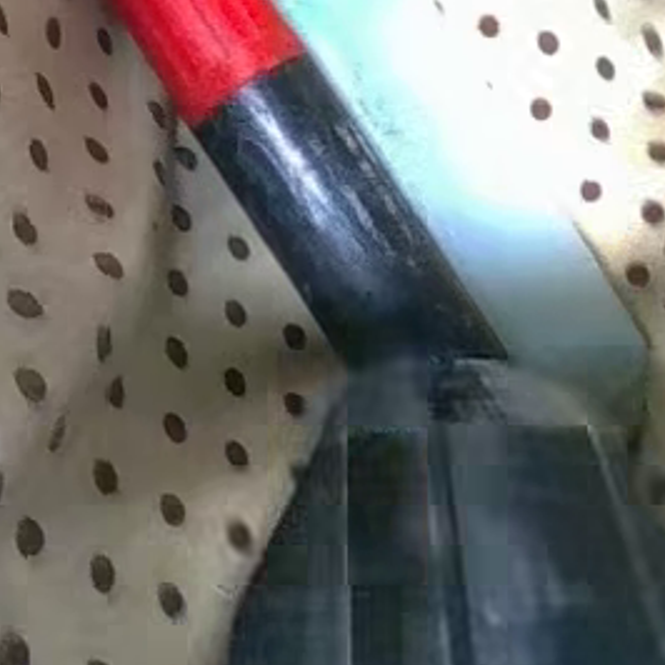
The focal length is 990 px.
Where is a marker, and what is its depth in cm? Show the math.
Location: (261, 106)
Edge pixels: (220, 168), (333, 93)
Span in pixels = sqrt((333 - 220)^2 + (168 - 93)^2) = 136 px
Real span ≈ 1.6 cm
Depth = focal length * real span / span in pixels = 990 * 1.6 / 136 = 11.6 cm
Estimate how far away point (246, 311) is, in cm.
12.9
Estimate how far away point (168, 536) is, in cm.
10.3
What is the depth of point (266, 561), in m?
0.063
